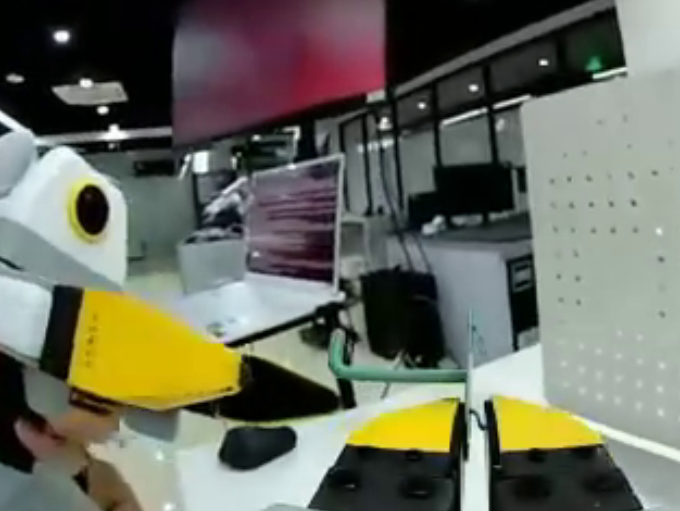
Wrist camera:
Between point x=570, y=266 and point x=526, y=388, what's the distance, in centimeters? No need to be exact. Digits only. 23
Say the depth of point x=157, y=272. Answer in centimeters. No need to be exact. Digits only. 571
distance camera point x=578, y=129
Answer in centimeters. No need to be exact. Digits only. 39
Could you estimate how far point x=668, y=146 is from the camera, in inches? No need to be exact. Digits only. 12
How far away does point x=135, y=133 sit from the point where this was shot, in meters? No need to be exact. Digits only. 5.65
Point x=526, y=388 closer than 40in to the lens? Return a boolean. True
